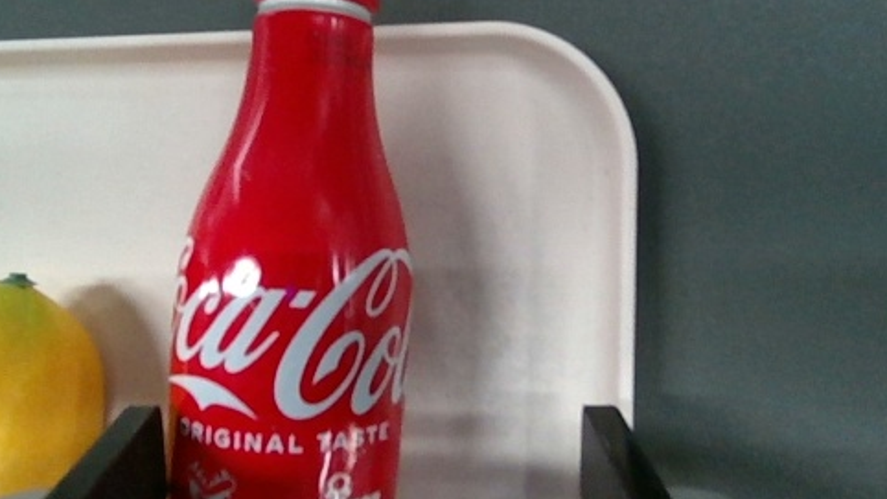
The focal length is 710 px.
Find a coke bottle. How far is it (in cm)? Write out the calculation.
Position in the image: (297, 277)
Endpoints: (179, 263), (410, 278)
Size in pixels = √((410 - 179)² + (278 - 263)²) = 231 px
Actual size ≈ 4.8 cm
Depth = focal length · actual size / size in pixels = 710 · 4.8 / 231 = 14.8 cm
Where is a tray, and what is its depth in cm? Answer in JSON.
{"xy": [52, 161], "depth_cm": 21.5}
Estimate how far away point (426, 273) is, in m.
0.19
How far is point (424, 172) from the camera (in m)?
0.19
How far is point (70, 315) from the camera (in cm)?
19.0
